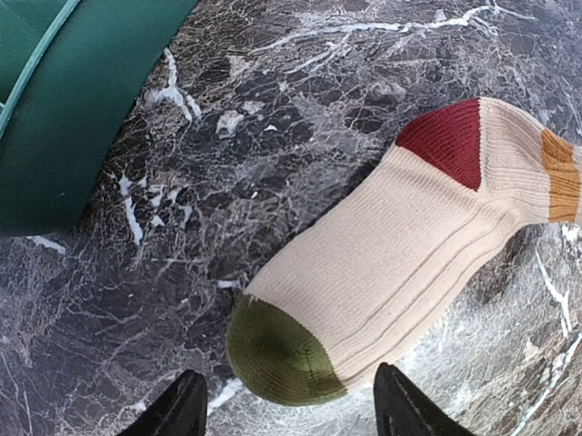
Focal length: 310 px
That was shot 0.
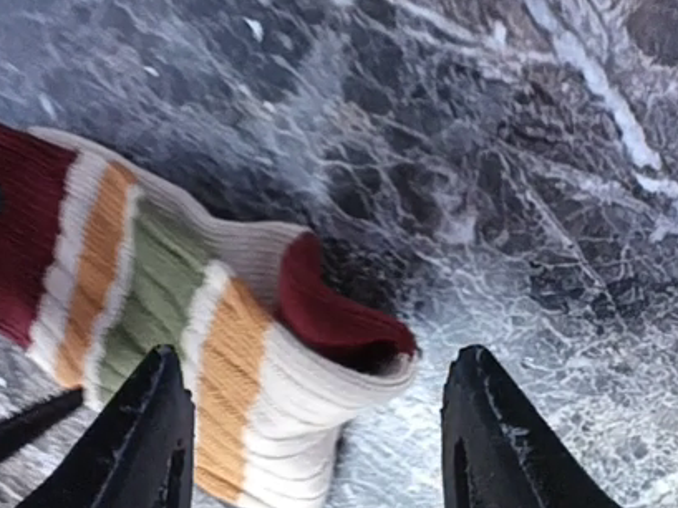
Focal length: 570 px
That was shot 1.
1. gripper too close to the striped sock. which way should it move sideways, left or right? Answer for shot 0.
left
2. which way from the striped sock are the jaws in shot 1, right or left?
right
